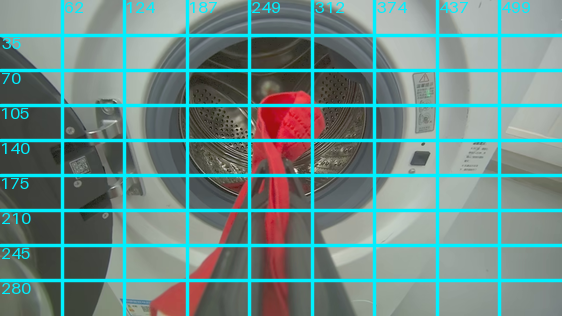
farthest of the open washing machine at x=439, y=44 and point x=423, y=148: Point x=423, y=148.
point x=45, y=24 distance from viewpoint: 0.199 m.
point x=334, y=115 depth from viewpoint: 0.702 m.
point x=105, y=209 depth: 0.265 m.
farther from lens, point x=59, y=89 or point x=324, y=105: Point x=324, y=105.
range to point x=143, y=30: 0.224 m.
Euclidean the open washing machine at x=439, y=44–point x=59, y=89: 0.425 m.
